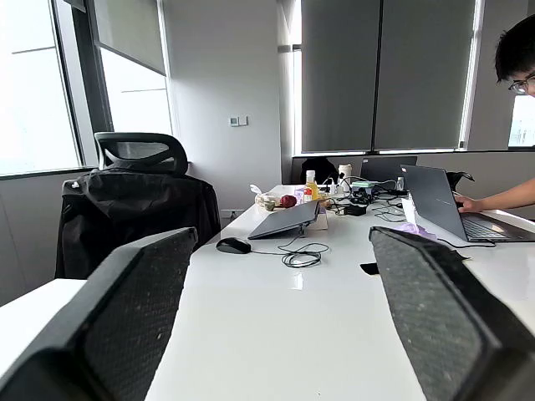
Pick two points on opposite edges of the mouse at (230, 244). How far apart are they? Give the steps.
Physical span ≈ 9.8 cm
Edge pixels: (217, 243), (251, 247)
Span in the image = √((251 − 217)² + (247 − 243)²) = 34 px
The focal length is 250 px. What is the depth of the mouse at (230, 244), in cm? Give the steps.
Depth = focal length × physical span / span in the image = 250 × 9.8 / 34 = 72.1 cm
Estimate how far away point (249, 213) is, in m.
1.17
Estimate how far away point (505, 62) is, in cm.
77.7
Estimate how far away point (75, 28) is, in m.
1.36
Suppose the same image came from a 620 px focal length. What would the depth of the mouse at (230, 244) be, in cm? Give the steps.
Depth = focal length × physical span / span in the image = 620 × 9.8 / 34 = 178.7 cm
